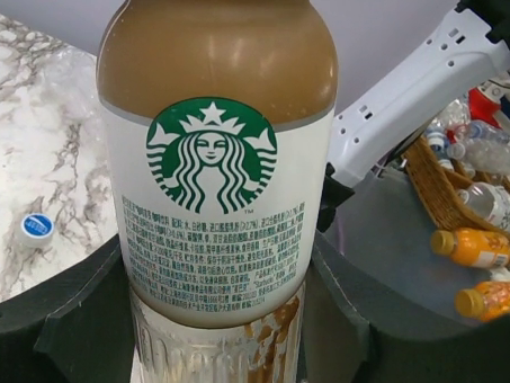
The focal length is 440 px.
### Photographed from the same distance, which would take up fewer pixels in the image, the bottle near [471, 247] or the blue-white cap near [36, 230]?
the blue-white cap

### If the photo were rotated 180 degrees, which side would the bottle near [471, 247] end up on, right or left?
left

### With only rightward moves allowed in the camera's view, which of the blue-white cap near [36, 230] or the bottle near [471, 247] should be moved to close the gap between them?
the blue-white cap

### Is the blue-white cap near [36, 230] less likely than the bottle near [471, 247] to fit entirely within the robot hand?
no

### Dragging both straight at the camera, does the blue-white cap near [36, 230] reach it before the bottle near [471, 247]?
yes

### If the rule is 'grab the blue-white cap near [36, 230] unless it is farther from the camera than the bottle near [471, 247]', should the blue-white cap near [36, 230] be grabbed?
yes

